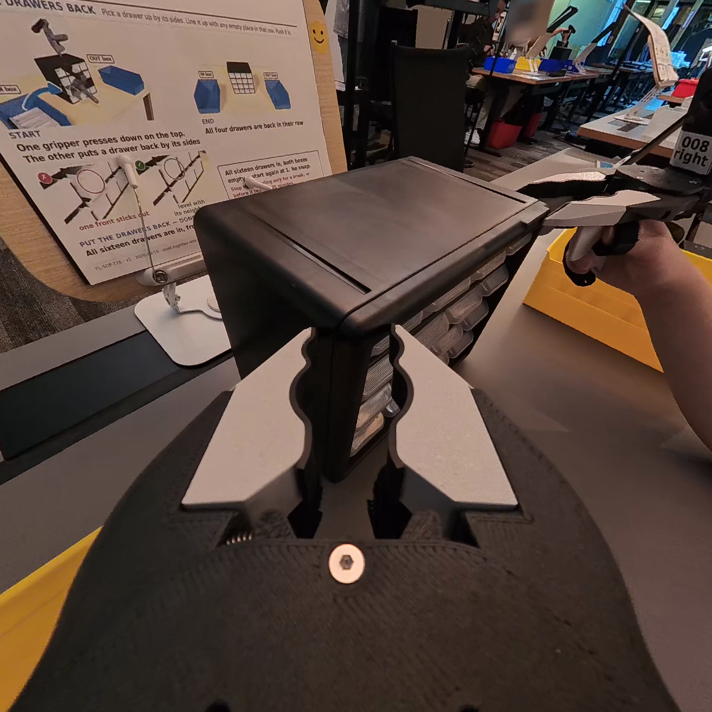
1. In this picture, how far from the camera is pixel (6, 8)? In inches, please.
7.2 inches
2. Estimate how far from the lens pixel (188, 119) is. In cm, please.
26.1 centimetres
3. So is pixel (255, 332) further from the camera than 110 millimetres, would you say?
yes
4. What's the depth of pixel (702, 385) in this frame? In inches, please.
12.8 inches
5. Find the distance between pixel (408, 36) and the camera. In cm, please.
237.9 centimetres
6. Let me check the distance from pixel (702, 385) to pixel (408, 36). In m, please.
3.295 metres
